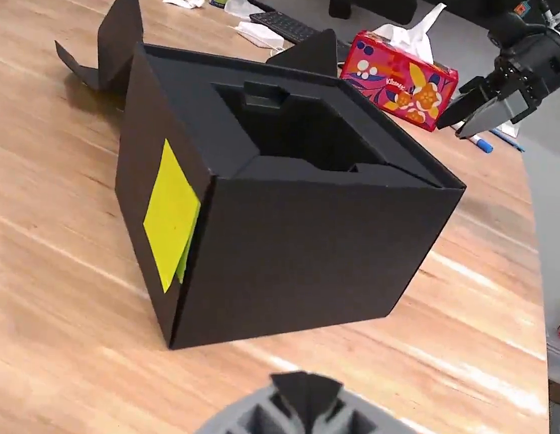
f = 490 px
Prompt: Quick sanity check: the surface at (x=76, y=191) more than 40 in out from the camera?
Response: nope

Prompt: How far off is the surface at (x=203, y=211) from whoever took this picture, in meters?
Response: 0.295 m

